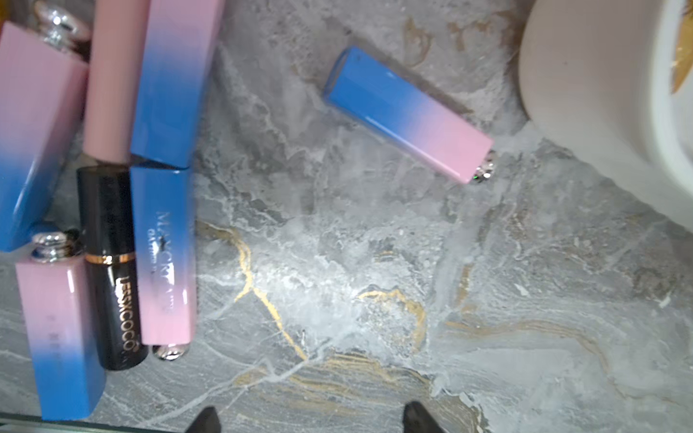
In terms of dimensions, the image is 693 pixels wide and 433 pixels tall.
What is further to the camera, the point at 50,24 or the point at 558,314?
the point at 558,314

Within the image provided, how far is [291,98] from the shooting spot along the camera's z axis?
133 mm

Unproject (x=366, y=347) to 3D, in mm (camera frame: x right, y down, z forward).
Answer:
(10, 67, 176)

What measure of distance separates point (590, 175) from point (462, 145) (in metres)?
0.09

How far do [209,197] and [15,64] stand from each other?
0.231ft

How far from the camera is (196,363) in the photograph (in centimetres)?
15.2

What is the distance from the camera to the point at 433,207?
16.4cm

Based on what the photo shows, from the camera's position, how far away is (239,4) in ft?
0.39

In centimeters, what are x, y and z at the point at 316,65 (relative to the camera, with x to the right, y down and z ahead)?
(-1.3, -5.6, 13.3)

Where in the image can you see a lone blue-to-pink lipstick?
(407, 115)

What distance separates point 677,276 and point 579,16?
194 mm

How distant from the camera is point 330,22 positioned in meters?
0.13

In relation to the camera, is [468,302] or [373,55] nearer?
[373,55]

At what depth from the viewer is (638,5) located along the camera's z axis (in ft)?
0.32

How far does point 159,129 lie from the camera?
106 millimetres

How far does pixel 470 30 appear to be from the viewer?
14.7cm

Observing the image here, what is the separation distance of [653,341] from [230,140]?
0.29m
